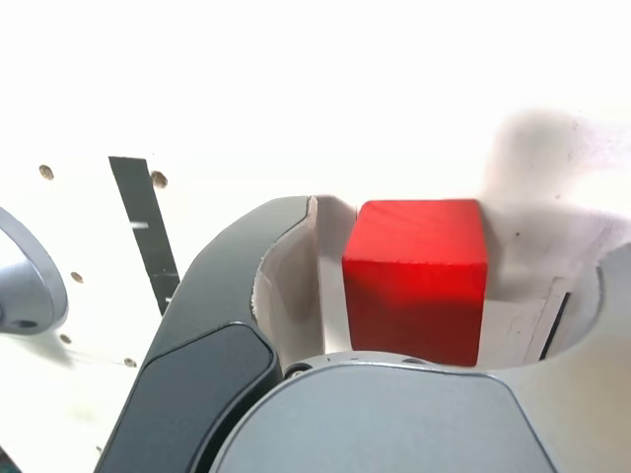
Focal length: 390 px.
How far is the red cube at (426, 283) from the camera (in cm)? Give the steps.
Real size: about 3.9 cm
Endpoints: (344, 283), (485, 283)
Size in the image = 485 - 344 = 141 px
Distance from the camera = focal length * real size / size in the image = 390 * 3.9 / 141 = 10.8 cm
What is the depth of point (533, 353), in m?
0.161
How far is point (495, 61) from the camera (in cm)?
11.2
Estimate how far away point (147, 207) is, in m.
0.180
